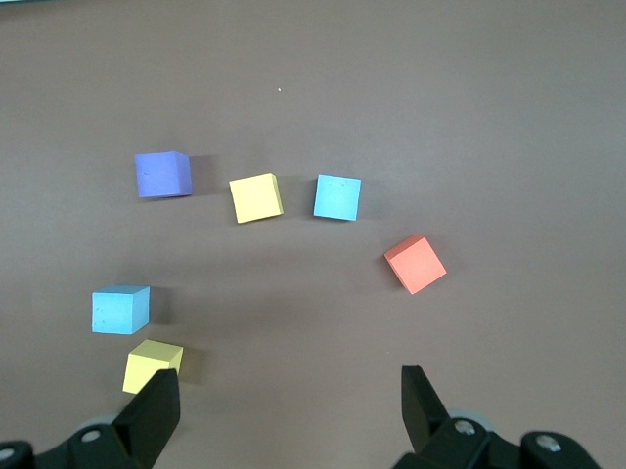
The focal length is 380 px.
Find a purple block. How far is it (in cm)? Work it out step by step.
Location: (163, 173)
Edges: (137, 177), (190, 172)
Size in the image = sqrt((190 - 137)**2 + (177 - 172)**2) = 53 px
True size ~ 7.4 cm
Distance from the camera = focal length * true size / size in the image = 380 * 7.4 / 53 = 53.1 cm
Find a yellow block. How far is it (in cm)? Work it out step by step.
Location: (255, 194)
Edges: (234, 202), (279, 193)
Size in the image = sqrt((279 - 234)**2 + (202 - 193)**2) = 46 px
True size ~ 6.5 cm
Distance from the camera = focal length * true size / size in the image = 380 * 6.5 / 46 = 53.7 cm
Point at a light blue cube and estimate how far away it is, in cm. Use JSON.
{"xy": [120, 307], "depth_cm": 54.8}
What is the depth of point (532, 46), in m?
0.57
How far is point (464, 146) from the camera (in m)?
0.59
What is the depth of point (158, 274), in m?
0.60
